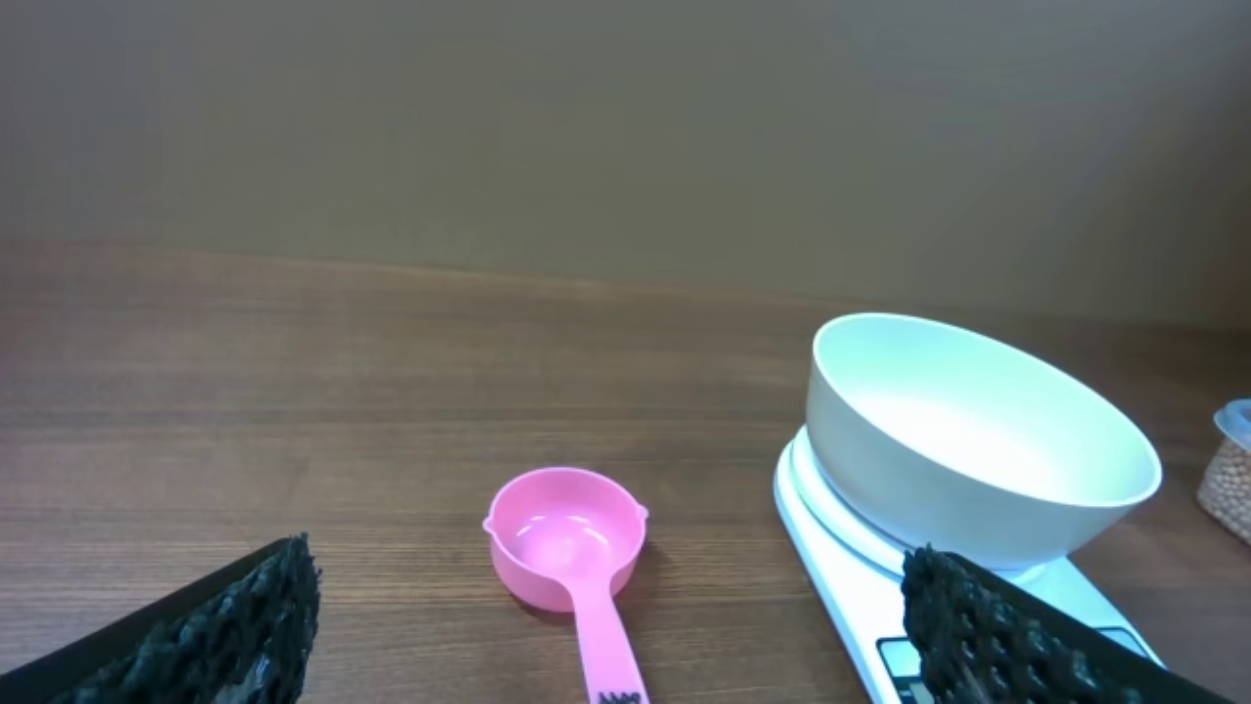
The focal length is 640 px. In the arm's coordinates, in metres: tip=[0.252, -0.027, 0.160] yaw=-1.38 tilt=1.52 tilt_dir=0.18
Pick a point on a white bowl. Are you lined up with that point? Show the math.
White bowl: pixel (988, 460)
Going straight down, the gripper lands: below the picture
Offset right in the picture ≈ 0.240 m
Offset up in the picture ≈ 0.236 m
Picture right, in the arm's axes = (cos(yaw), sin(yaw)) = (cos(-1.38), sin(-1.38)) = (0.190, -0.982)
Picture up, in the arm's axes = (-sin(yaw), cos(yaw)) = (0.982, 0.190)
Move = offset right · picture right + offset up · picture up = 0.240 · (0.190, -0.982) + 0.236 · (0.982, 0.190) = (0.277, -0.191) m
Goal = tip + move = (0.252, -0.027) + (0.277, -0.191) = (0.529, -0.218) m
Distance to move = √(0.277² + (-0.191)²) = 0.336 m
Lined up (within 0.02 m)? 0.336 ≥ 0.02, so no
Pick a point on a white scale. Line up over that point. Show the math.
White scale: pixel (853, 556)
Going straight down, the gripper lands: below the picture
Offset right in the picture ≈ 0.137 m
Offset up in the picture ≈ 0.162 m
Picture right, in the arm's axes = (cos(yaw), sin(yaw)) = (cos(-1.38), sin(-1.38)) = (0.190, -0.982)
Picture up, in the arm's axes = (-sin(yaw), cos(yaw)) = (0.982, 0.190)
Move = offset right · picture right + offset up · picture up = 0.137 · (0.190, -0.982) + 0.162 · (0.982, 0.190) = (0.185, -0.104) m
Goal = tip + move = (0.252, -0.027) + (0.185, -0.104) = (0.437, -0.131) m
Distance to move = √(0.185² + (-0.104)²) = 0.212 m
Lined up to begin with (within 0.02 m)? 0.212 ≥ 0.02, so no
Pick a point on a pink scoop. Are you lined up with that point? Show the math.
Pink scoop: pixel (567, 521)
Going straight down, the gripper lands: below the picture
Offset right in the picture ≈ -0.007 m
Offset up in the picture ≈ 0.182 m
Picture right, in the arm's axes = (cos(yaw), sin(yaw)) = (cos(-1.38), sin(-1.38)) = (0.190, -0.982)
Picture up, in the arm's axes = (-sin(yaw), cos(yaw)) = (0.982, 0.190)
Move = offset right · picture right + offset up · picture up = -0.007 · (0.190, -0.982) + 0.182 · (0.982, 0.190) = (0.177, 0.041) m
Goal = tip + move = (0.252, -0.027) + (0.177, 0.041) = (0.429, 0.014) m
Distance to move = √(0.177² + 0.041²) = 0.182 m
Lined up (within 0.02 m)? 0.182 ≥ 0.02, so no
